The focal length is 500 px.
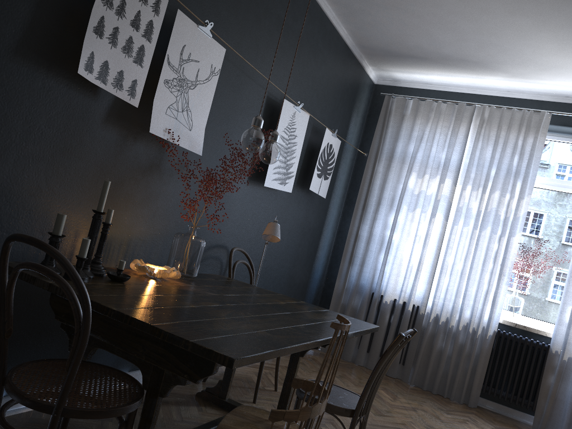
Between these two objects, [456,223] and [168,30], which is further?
[456,223]

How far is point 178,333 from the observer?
1.53 metres

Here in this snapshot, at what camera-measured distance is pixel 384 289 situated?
5.00 m

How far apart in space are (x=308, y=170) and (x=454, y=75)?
1.76 meters

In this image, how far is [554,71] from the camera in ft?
13.7

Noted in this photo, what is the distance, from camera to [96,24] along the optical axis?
6.91ft

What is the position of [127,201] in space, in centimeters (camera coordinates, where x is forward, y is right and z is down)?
(262, -84, -11)

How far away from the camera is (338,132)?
489 cm

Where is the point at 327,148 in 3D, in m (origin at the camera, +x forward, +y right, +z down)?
(4.47, 0.37, -0.66)

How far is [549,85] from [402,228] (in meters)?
1.85

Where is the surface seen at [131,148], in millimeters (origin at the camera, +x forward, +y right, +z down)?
(2564, -800, -384)

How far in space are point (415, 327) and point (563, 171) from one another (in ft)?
6.78

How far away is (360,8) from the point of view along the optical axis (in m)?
3.98

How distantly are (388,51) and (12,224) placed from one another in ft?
12.2

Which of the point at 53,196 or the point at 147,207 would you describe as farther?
the point at 147,207

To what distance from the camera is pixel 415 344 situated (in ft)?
15.6

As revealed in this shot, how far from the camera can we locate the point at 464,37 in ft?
13.2

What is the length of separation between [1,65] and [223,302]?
4.31 ft

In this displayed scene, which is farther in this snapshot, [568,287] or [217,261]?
[568,287]

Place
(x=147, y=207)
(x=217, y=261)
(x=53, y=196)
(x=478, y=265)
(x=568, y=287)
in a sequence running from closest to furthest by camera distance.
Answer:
(x=53, y=196), (x=147, y=207), (x=217, y=261), (x=568, y=287), (x=478, y=265)

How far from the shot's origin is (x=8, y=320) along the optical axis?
1.54 m

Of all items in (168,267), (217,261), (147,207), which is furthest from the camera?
(217,261)

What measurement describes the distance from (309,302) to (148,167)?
2.92 m
